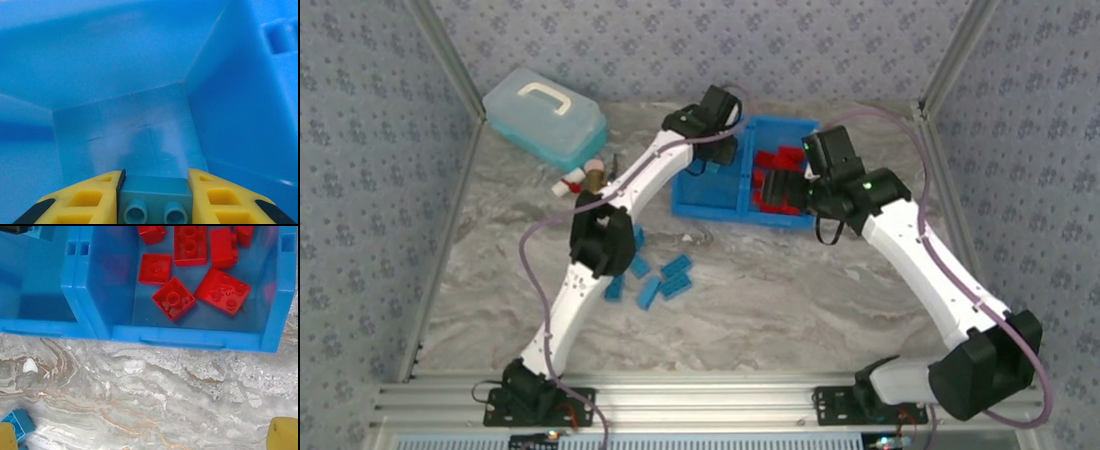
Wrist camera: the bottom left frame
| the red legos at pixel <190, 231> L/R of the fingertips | Right |
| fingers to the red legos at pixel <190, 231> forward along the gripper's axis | 9.3 in |
